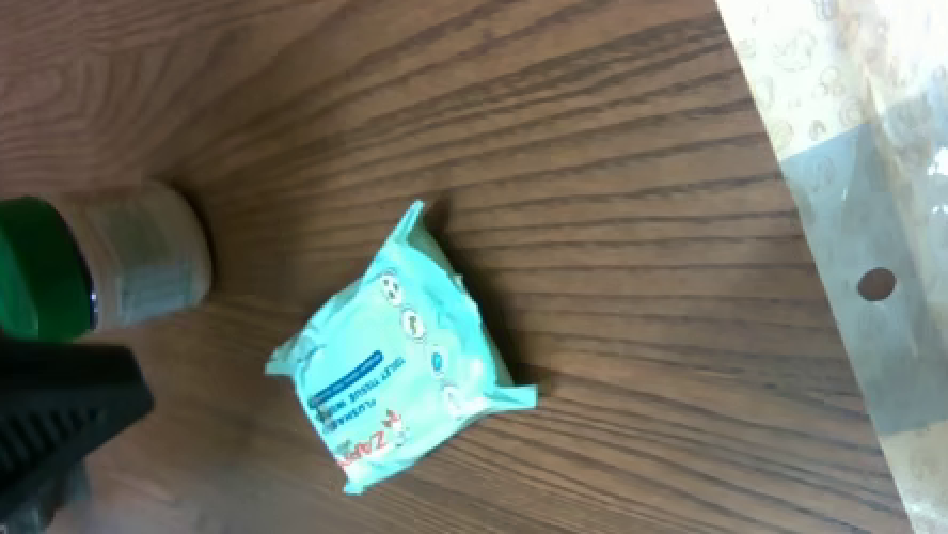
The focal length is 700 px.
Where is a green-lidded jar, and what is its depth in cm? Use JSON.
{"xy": [88, 261], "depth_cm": 30.4}
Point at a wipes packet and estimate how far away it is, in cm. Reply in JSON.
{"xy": [391, 362], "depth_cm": 25.0}
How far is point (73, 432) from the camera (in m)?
0.223
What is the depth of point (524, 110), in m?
0.215
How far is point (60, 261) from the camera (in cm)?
29.7
